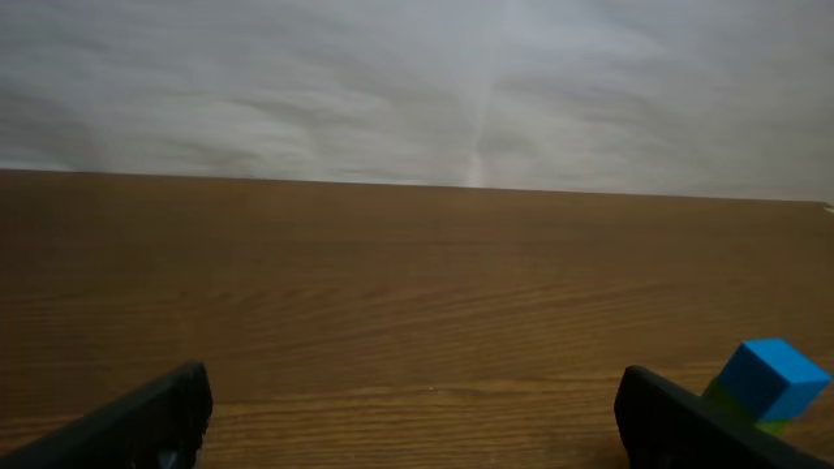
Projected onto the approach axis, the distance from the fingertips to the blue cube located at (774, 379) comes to 0.09 m.
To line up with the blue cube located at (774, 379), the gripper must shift right.
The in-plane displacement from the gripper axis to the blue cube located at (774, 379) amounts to 0.17 m right and 0.08 m down.
